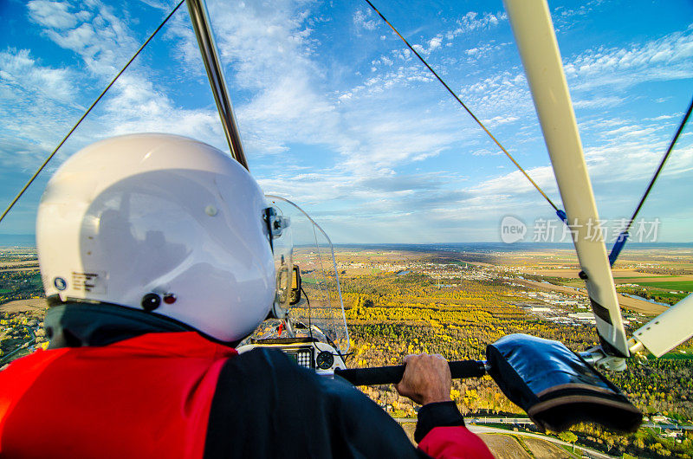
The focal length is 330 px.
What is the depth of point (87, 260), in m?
0.33
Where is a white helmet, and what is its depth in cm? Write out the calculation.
Location: (159, 233)
Edges: (43, 195), (289, 264)
Apparent size = √((289 - 43)² + (264 - 195)²) = 255 px
Physical size ≈ 28.1 cm
Depth = focal length · physical size / apparent size = 330 · 28.1 / 255 = 36.4 cm
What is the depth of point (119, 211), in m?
0.34
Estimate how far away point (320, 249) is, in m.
0.92
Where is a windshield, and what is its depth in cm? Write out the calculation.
Location: (314, 283)
Edges: (294, 203), (320, 340)
Apparent size = √((320 - 294)² + (340 - 203)²) = 139 px
Physical size ≈ 37.7 cm
Depth = focal length · physical size / apparent size = 330 · 37.7 / 139 = 89.5 cm
